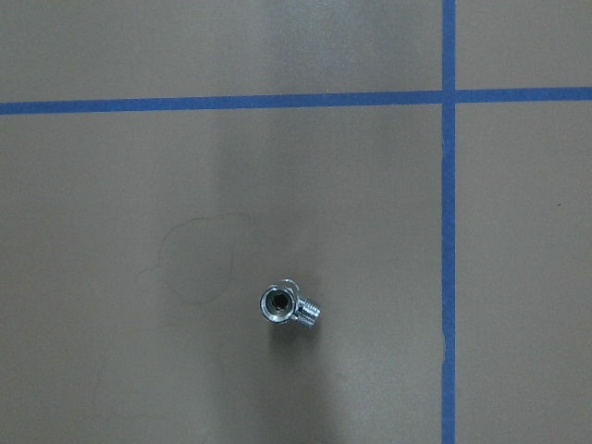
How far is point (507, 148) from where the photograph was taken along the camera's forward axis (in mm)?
331

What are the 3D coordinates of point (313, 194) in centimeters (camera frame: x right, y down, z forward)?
(1.4, -2.1, 34.3)

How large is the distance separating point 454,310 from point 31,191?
0.362 m

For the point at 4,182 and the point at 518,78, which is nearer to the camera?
the point at 518,78

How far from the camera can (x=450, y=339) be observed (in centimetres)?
33.4

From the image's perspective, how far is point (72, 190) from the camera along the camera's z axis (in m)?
0.358

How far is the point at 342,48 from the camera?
0.341 meters

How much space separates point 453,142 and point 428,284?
0.370 ft

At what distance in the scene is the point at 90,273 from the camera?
35.8 centimetres

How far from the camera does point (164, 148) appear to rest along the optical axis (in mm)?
353

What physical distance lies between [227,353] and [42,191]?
208 millimetres

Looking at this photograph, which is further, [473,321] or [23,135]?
[23,135]

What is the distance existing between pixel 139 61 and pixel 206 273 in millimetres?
184

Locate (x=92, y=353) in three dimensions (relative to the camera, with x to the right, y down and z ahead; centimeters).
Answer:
(-17.1, 11.2, 35.8)

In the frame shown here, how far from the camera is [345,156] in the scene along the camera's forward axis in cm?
34.1

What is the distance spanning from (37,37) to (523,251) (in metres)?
0.435

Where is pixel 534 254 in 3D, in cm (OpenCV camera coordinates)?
(18.4, 2.7, 33.0)

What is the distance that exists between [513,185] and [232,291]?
237 mm

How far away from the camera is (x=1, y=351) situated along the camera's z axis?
0.364m

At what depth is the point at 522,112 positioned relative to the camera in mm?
330
